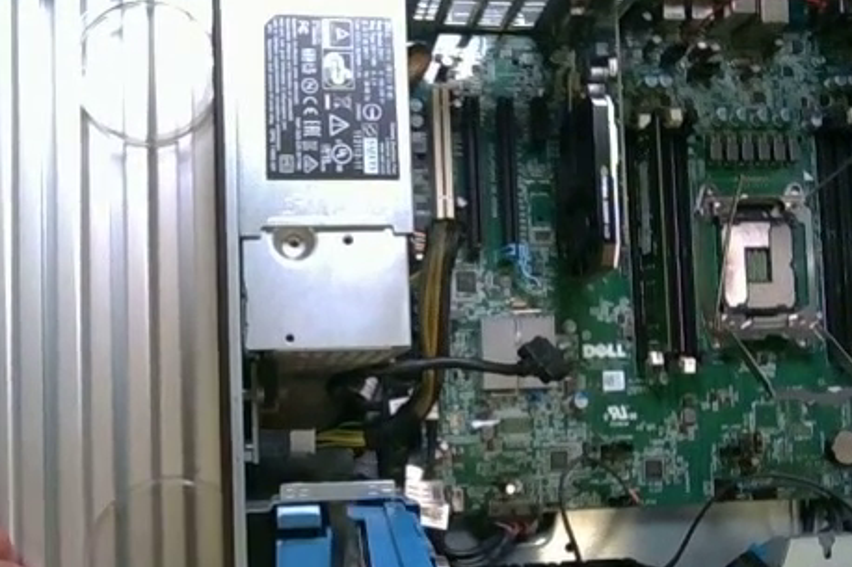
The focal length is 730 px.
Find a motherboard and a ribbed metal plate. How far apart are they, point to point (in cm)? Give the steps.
Motherboard: pixel (718, 320), depth ≈ 44.1 cm
Ribbed metal plate: pixel (8, 264), depth ≈ 43.2 cm
Offset across the image ≈ 42.8 cm
Depth offset = 44.1 − 43.2 = 0.9 cm
Straight-line distance = √(offset across the image² + depth offset²) = √(42.8² + 0.9²) = 42.8 cm
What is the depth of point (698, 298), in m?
0.441
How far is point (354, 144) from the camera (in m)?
0.278
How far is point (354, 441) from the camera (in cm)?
35.2
